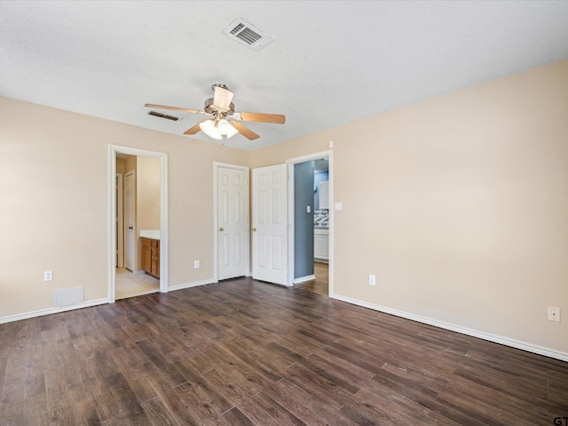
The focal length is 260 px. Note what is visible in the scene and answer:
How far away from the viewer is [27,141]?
302 cm

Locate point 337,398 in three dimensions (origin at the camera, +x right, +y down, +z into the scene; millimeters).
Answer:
(355, 1222, 1728)

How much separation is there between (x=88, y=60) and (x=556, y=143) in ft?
13.2

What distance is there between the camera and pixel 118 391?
179 centimetres

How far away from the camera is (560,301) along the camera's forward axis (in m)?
2.22

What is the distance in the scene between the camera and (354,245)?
3.62m

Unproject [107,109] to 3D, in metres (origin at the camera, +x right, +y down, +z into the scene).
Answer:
(-2.18, -1.28, 3.22)

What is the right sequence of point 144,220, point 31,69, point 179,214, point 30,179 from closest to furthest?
point 31,69 < point 30,179 < point 179,214 < point 144,220

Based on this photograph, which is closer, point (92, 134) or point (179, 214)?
point (92, 134)

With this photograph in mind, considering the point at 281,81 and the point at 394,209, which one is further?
the point at 394,209

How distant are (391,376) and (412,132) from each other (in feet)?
8.33

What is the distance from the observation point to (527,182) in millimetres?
2366

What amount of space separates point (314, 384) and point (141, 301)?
284cm

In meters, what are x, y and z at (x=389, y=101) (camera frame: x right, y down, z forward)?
(1.22, -1.28, 3.02)

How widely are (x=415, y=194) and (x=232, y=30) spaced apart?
249 centimetres

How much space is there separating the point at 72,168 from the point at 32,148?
0.41 meters

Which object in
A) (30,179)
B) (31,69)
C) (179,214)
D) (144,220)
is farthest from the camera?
(144,220)

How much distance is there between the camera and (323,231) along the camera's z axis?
6.74 metres

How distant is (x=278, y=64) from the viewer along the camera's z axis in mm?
2290

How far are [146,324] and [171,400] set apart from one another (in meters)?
1.42

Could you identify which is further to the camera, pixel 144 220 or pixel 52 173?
pixel 144 220

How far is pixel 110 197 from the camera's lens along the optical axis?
3.57 metres

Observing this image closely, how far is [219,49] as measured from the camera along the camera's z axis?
6.81ft
